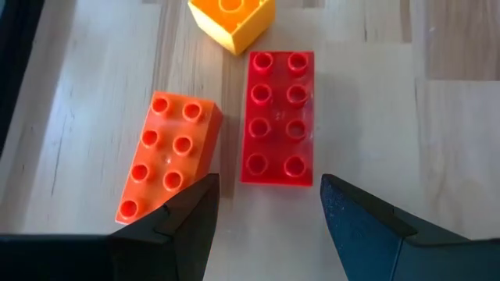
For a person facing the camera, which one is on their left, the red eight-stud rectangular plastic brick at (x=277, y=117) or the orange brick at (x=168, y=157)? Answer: the red eight-stud rectangular plastic brick
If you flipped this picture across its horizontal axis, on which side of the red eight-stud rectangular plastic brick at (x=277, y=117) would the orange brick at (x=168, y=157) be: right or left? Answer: left
